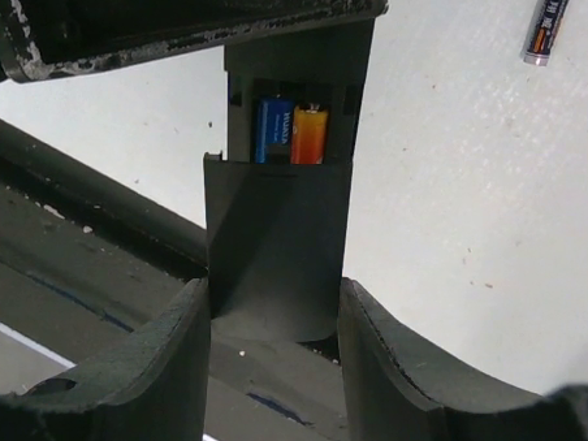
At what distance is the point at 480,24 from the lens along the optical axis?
0.747 ft

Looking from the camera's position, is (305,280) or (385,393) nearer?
(385,393)

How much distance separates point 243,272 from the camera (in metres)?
0.140

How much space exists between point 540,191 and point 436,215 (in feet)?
0.167

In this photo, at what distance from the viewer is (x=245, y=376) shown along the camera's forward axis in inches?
13.63

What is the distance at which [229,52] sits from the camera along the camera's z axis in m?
0.133

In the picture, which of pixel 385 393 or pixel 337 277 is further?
pixel 337 277

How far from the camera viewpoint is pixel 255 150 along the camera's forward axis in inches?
5.80

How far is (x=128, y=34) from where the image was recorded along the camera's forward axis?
4.75 inches

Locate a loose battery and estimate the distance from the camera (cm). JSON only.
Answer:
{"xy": [550, 9], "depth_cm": 21.2}

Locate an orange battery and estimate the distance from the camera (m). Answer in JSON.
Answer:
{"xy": [310, 133], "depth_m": 0.139}

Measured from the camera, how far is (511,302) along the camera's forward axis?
0.283m

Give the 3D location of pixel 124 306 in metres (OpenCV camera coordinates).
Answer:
(-0.116, 0.058, 0.342)

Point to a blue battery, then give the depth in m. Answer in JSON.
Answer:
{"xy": [272, 129], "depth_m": 0.141}

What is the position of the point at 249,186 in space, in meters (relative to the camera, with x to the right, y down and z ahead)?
(-0.012, -0.009, 0.130)

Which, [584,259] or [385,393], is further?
[584,259]

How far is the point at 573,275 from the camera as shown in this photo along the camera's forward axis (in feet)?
0.881

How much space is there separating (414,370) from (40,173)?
0.305m

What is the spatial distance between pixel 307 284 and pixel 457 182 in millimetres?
147

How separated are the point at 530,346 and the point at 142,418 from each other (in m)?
0.279
